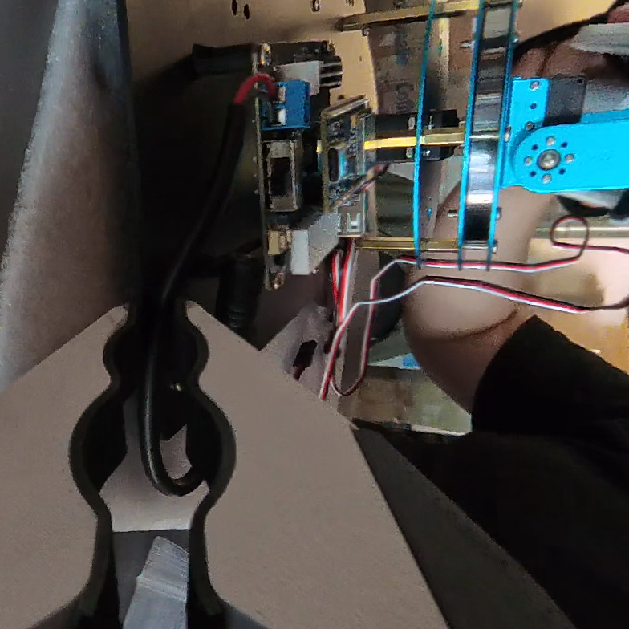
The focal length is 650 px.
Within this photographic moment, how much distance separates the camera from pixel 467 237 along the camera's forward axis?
10.79 inches

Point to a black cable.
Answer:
(147, 426)

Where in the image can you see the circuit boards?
(302, 164)

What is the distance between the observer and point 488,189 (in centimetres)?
26.6

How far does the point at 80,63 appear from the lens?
0.13 meters

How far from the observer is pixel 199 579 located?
0.230ft

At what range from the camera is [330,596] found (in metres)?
0.07

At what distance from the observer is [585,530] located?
1.287 feet

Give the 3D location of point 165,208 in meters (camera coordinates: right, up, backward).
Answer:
(-0.036, 0.024, -0.146)

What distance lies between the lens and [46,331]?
0.12m

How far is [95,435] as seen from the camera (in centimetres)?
9.3
